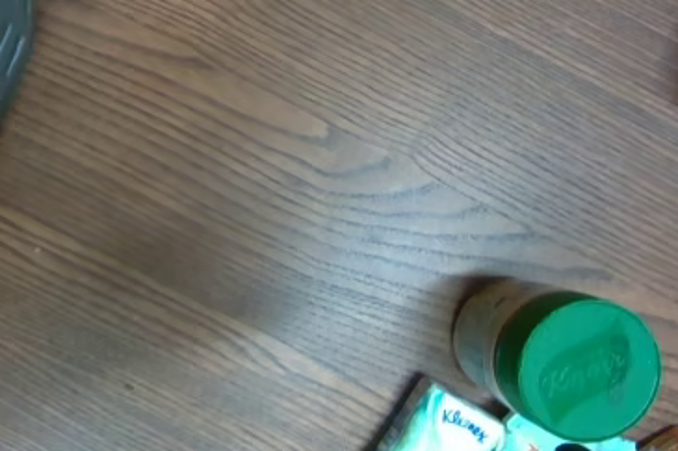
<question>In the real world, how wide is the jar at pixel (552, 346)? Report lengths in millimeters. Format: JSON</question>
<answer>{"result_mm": 60}</answer>
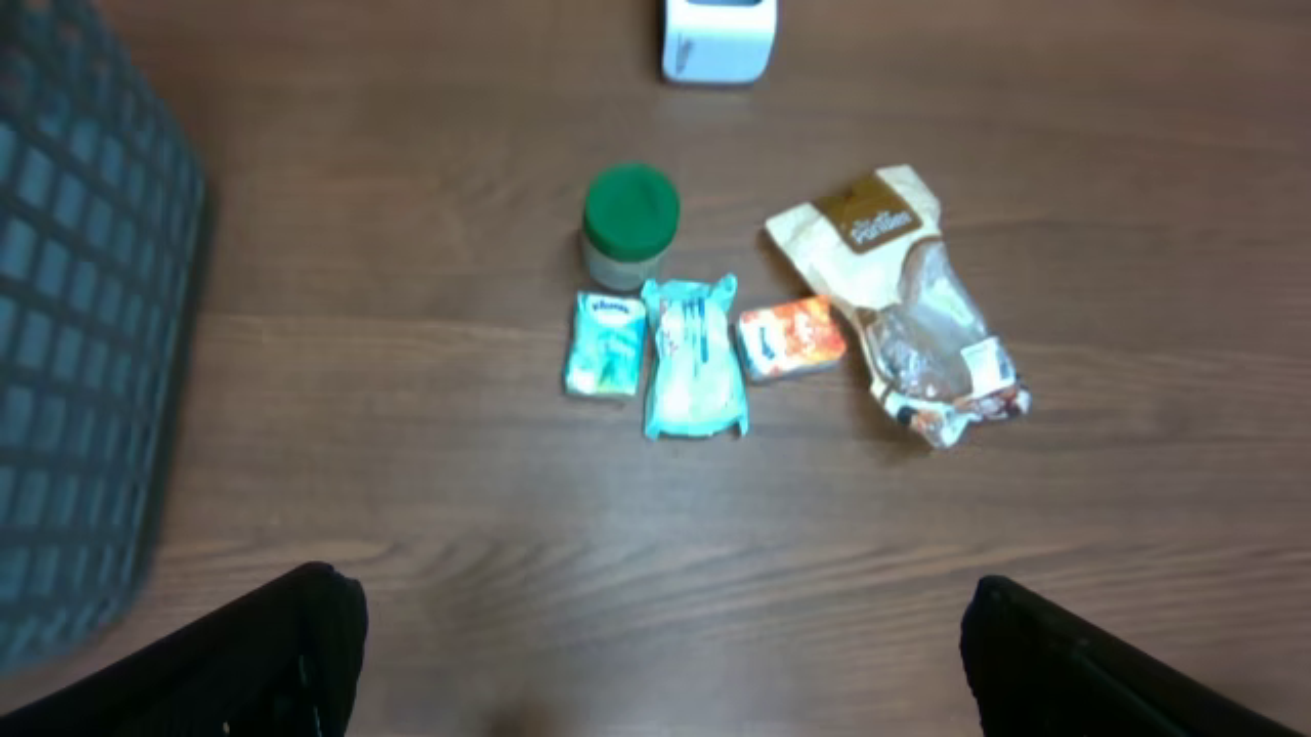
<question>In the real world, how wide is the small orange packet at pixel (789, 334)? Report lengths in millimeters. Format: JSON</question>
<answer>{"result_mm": 53}</answer>
